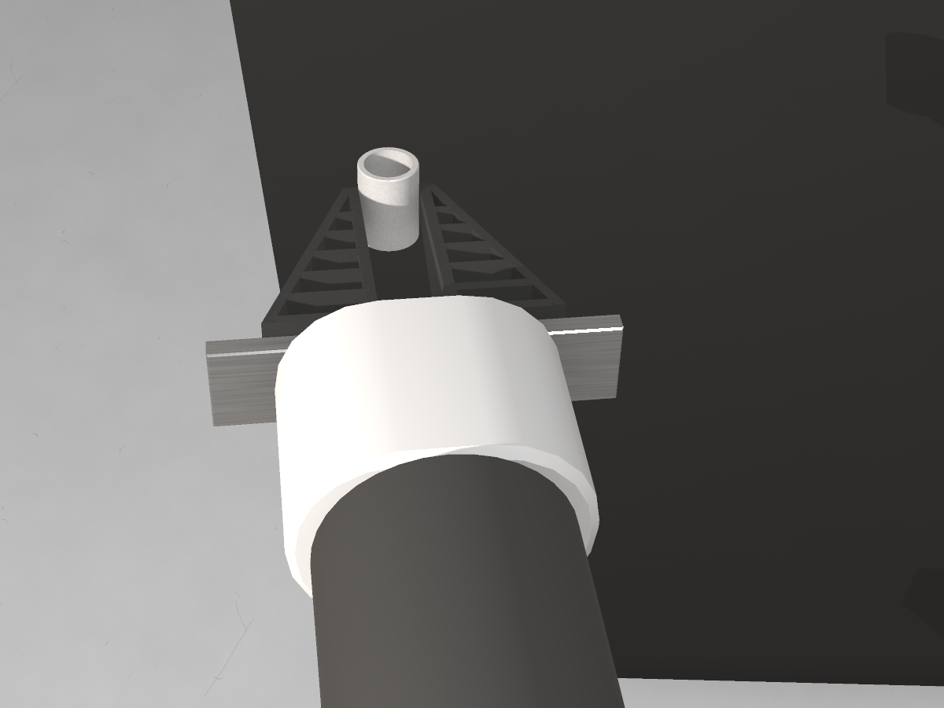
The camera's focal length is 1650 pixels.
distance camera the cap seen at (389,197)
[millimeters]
Roughly 457 millimetres
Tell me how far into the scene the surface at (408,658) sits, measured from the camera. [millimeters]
Roughly 307 millimetres
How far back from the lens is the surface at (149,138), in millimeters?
Roughly 1560 millimetres
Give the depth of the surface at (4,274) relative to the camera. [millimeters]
Roughly 1469 millimetres
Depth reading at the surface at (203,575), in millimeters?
Roughly 1298 millimetres
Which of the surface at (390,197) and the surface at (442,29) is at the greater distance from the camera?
The surface at (442,29)
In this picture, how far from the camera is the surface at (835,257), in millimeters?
Roughly 819 millimetres
